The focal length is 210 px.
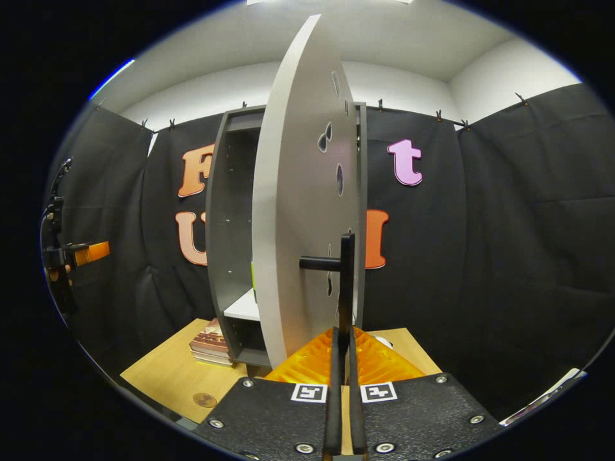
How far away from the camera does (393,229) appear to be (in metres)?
0.867

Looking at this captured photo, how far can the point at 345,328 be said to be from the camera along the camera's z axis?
12.3 centimetres

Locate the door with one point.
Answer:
(297, 211)

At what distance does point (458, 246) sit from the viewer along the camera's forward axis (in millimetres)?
836

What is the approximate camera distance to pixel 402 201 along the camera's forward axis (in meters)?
0.863

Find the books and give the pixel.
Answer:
(210, 336)

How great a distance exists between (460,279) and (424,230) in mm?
391

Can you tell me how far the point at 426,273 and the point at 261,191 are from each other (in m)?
0.989

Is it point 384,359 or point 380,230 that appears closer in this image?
point 384,359

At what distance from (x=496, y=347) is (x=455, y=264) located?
548 mm

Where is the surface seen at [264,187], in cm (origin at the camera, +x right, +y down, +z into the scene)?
(-2.2, -2.4, 10.1)

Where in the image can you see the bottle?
(253, 282)

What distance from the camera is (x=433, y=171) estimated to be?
840 millimetres

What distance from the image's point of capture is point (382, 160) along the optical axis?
2.829ft

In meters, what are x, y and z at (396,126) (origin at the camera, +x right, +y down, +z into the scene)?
(0.433, -0.617, 0.861)

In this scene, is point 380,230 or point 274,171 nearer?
point 274,171

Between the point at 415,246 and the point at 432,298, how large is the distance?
332 millimetres

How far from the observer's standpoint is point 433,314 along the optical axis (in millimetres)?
857

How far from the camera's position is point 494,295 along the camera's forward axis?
22.48 inches
